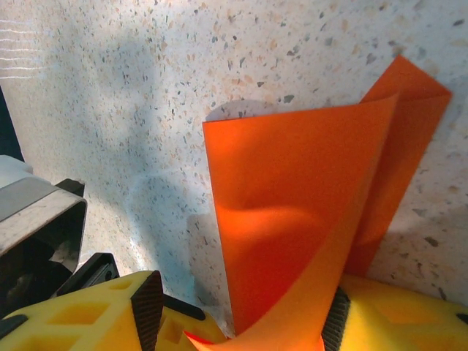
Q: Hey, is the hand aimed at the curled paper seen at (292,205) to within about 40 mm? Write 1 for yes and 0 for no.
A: 1
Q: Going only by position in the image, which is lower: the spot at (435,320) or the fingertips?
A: The spot at (435,320).
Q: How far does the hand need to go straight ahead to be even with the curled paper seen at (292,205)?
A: About 0.009 m.
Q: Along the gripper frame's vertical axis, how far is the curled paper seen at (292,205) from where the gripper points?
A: Up 0.024 m.
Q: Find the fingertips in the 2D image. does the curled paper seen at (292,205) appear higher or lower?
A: Higher.
